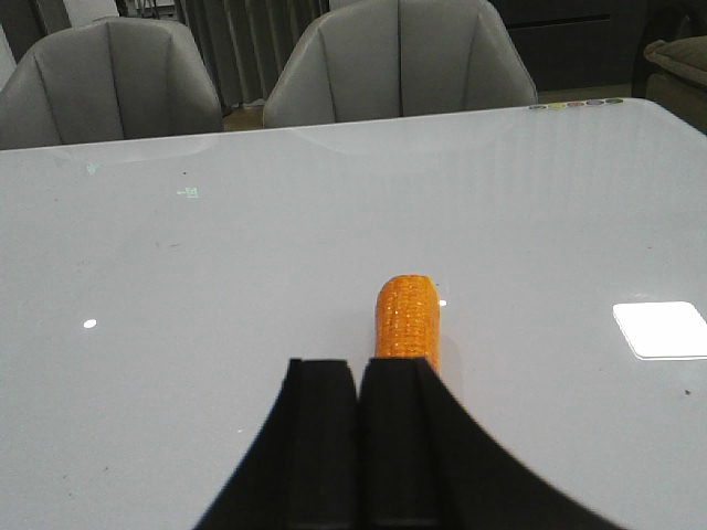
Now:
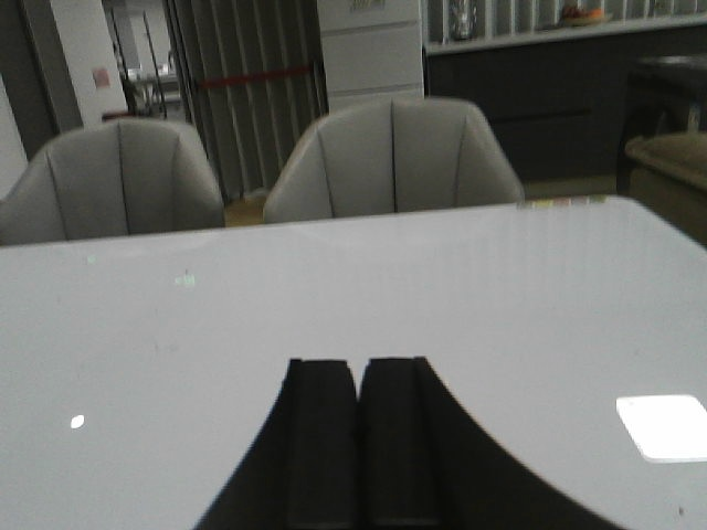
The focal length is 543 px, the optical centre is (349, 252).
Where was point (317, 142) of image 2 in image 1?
[318, 40]
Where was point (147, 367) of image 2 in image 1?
[149, 268]
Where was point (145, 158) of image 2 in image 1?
[137, 58]
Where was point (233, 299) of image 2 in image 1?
[234, 204]
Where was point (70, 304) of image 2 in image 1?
[68, 207]
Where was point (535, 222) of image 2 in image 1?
[546, 126]
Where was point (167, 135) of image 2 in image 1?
[159, 34]
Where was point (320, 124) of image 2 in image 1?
[322, 21]
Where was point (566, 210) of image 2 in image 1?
[579, 113]
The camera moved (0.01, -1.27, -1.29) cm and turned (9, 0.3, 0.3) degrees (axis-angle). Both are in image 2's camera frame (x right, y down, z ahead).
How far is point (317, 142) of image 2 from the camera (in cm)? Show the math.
Same point in image 1: (318, 40)
Lens distortion: small
Corrected for the turn = (318, 40) rotated by (-9, -0.3, -0.3) degrees = (316, 133)
Disparity in y = 133 − 142 = -9 px, too small to triangulate
Depth by eye ≈ 104.8 cm
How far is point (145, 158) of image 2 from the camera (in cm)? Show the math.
Same point in image 1: (137, 58)
Lens distortion: small
Corrected for the turn = (137, 58) rotated by (-9, -0.3, -0.3) degrees = (142, 151)
Disparity in y = 151 − 158 = -7 px, too small to triangulate
Depth by eye ≈ 119.1 cm
